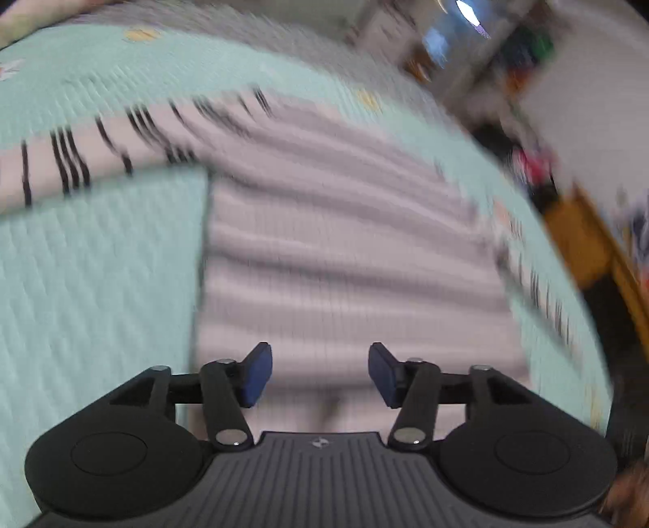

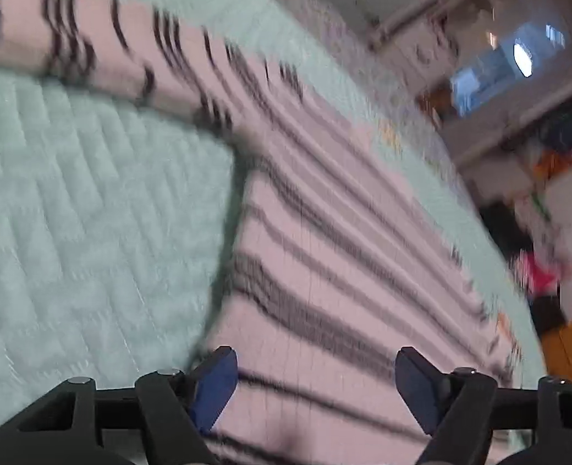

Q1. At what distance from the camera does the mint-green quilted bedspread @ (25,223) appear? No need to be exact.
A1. ~12 cm

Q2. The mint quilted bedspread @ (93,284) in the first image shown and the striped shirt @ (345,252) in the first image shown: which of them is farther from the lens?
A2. the striped shirt

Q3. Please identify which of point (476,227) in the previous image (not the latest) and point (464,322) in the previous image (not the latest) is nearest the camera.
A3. point (464,322) in the previous image (not the latest)

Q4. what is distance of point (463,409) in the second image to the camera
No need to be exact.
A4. ~7 cm

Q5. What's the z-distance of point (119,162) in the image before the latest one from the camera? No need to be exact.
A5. ~21 cm

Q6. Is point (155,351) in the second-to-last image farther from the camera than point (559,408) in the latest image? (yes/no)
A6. yes

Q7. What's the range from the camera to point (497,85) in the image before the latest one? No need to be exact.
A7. ~197 cm

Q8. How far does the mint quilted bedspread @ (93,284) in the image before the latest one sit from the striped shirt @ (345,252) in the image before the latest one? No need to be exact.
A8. ~20 cm

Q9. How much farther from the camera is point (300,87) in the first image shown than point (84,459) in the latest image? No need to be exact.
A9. 46 cm

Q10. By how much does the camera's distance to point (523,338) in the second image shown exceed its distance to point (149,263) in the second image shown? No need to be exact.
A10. ~55 cm

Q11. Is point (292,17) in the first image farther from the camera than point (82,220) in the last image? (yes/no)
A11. yes

